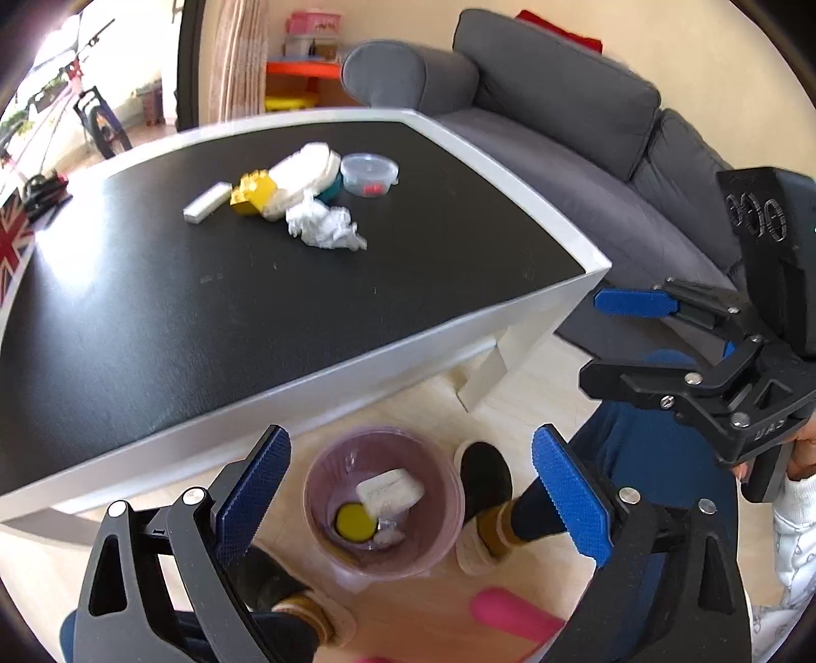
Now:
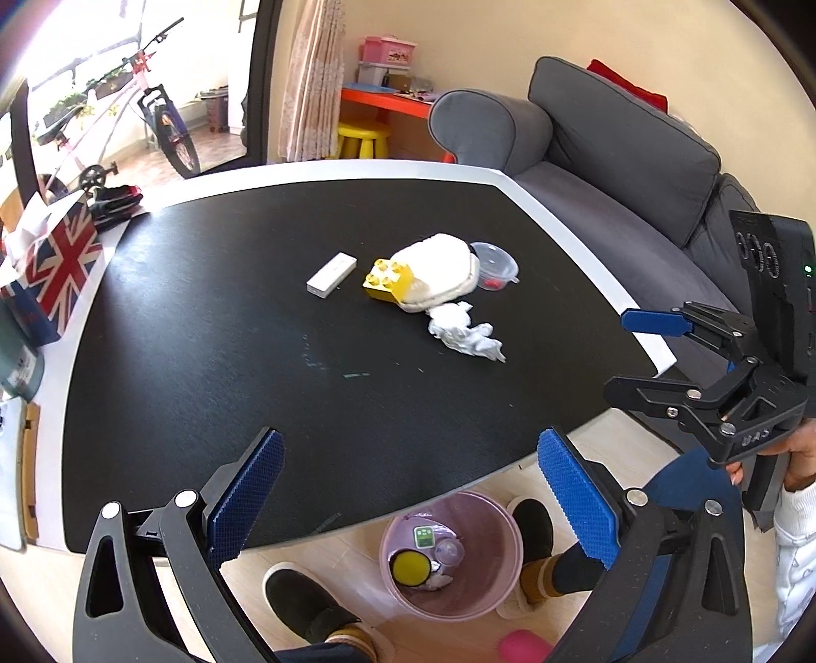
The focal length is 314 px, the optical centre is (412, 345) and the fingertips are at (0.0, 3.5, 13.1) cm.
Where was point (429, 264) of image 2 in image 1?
[292, 172]
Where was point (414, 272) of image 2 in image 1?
[276, 183]
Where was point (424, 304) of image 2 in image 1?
[283, 207]
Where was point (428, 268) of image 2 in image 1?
[290, 175]
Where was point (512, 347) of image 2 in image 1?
[386, 241]
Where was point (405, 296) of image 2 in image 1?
[267, 204]
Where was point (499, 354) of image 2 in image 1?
[358, 240]
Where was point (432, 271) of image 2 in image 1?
[293, 177]
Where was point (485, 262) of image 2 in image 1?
[362, 172]
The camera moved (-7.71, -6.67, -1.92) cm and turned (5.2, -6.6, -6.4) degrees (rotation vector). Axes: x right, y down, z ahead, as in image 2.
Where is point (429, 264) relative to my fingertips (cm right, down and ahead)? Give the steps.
Same point in image 1: (292, 172)
Lens distortion: too large to triangulate
Estimated depth: about 27.5 cm
Right of the camera: about 1.6 cm
Down from the camera: about -7.3 cm
Offset = (right, down, depth) - fingertips = (1.6, -7.3, 27.5) - (0.0, 3.5, 13.1) = (1.6, -10.8, 14.4) cm
Would closing now pinch that exact spot? no
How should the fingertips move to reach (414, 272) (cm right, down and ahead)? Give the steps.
Same point in image 1: (276, 183)
Lens distortion: too large to triangulate
Estimated depth: about 27.7 cm
Right of the camera: about 0.2 cm
Down from the camera: about -6.6 cm
Offset = (right, down, depth) - fingertips = (0.2, -6.6, 27.7) - (0.0, 3.5, 13.1) = (0.2, -10.1, 14.6) cm
Would closing now pinch that exact spot? no
